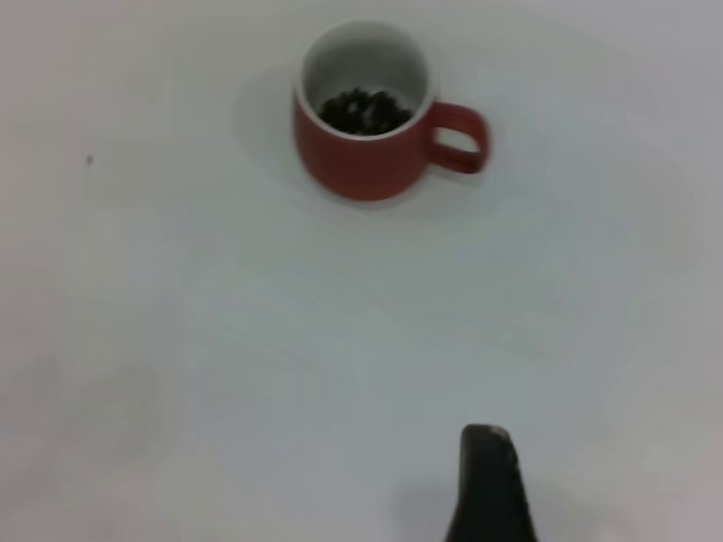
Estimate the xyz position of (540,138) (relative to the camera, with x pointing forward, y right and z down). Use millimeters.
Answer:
(499, 121, -89)

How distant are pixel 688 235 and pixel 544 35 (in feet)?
0.560

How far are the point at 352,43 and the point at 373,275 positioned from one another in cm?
14.3

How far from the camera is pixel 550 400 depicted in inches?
17.66

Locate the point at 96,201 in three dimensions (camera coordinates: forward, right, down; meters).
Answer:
(0.482, -0.172, -0.045)

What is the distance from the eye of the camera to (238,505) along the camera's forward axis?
0.430 meters

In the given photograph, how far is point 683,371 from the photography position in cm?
45.4

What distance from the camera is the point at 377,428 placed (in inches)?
17.43

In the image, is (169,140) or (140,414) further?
(169,140)

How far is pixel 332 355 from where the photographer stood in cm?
45.5

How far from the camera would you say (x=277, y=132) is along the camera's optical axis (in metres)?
0.498

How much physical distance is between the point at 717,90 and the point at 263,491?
1.317 ft

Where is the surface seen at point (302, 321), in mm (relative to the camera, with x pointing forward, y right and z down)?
(461, -37, 32)

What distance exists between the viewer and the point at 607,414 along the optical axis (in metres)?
0.446

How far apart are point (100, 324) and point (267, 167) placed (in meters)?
0.145

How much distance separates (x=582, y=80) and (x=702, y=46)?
0.090 metres

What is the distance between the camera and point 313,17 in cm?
52.5

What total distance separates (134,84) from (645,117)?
34.8 cm

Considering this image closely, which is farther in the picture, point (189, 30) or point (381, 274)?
point (189, 30)

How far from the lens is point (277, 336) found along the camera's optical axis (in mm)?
458
